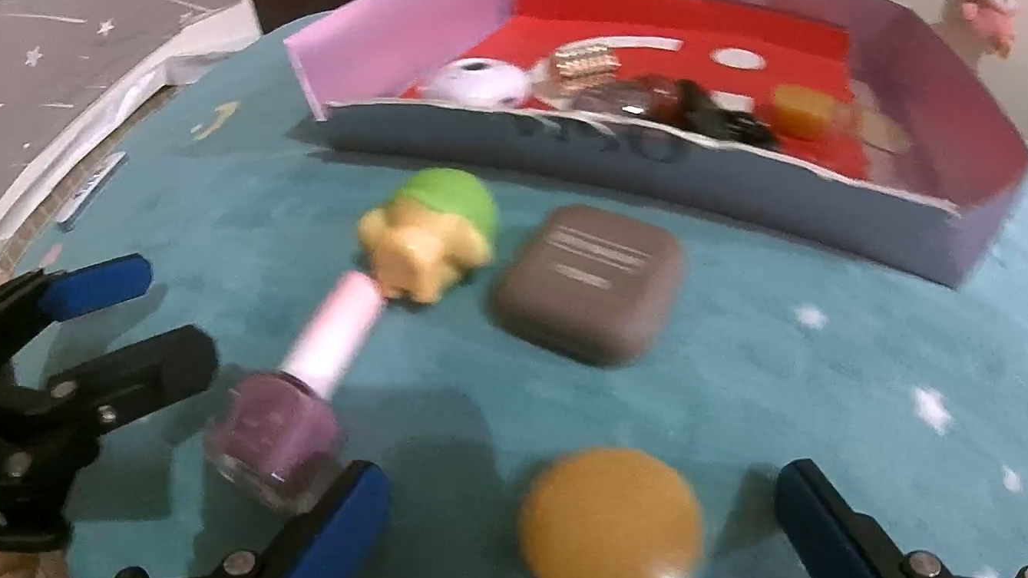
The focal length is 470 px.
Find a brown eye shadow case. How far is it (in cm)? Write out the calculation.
Pixel: (589, 290)
Opposite edges: (517, 256), (669, 311)
Size in pixels = sqrt((669 - 517)^2 + (311 - 256)^2) = 162 px
Actual size ≈ 4.7 cm
Distance from the camera = focal length * actual size / size in pixels = 470 * 4.7 / 162 = 13.6 cm
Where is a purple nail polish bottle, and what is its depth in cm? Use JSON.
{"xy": [278, 439], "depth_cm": 9.6}
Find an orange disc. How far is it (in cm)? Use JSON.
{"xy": [610, 526], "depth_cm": 9.3}
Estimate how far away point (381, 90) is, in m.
0.23
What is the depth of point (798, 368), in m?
0.13
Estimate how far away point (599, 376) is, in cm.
13.3
